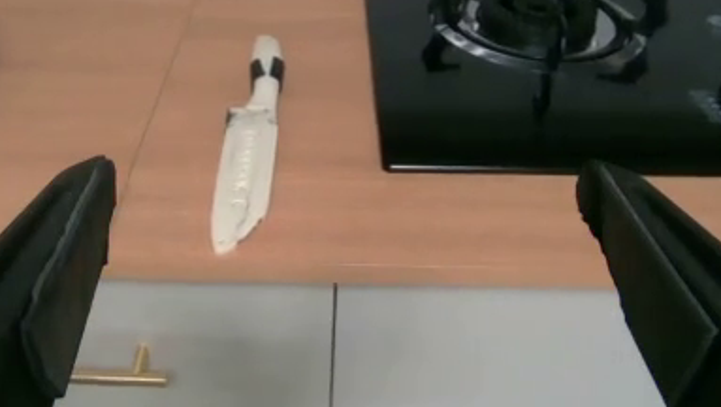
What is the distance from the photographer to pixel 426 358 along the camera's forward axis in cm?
48.8

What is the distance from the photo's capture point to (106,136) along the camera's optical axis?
48.7cm

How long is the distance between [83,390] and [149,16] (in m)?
0.392

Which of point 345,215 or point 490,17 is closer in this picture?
point 345,215

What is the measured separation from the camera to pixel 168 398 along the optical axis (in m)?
0.534

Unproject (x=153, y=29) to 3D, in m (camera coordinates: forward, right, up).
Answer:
(0.627, -0.220, 0.184)

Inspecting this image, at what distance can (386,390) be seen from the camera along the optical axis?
1.736 feet

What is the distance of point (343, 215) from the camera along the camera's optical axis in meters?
0.431

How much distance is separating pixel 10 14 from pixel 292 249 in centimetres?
48.3

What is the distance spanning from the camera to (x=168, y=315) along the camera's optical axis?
0.430 m

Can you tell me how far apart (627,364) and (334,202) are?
27.0 centimetres

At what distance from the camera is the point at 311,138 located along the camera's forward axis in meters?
0.494

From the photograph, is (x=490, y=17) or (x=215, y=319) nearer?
(x=215, y=319)

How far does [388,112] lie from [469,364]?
0.215 metres

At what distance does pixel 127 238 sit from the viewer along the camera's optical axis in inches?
16.01

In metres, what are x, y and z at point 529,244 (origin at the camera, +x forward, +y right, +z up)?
(0.421, 0.112, -0.027)

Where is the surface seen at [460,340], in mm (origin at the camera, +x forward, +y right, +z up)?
(465, 73, -102)

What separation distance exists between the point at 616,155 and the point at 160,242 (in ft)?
1.144

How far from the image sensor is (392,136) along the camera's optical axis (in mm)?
495

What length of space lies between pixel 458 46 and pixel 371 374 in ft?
1.047
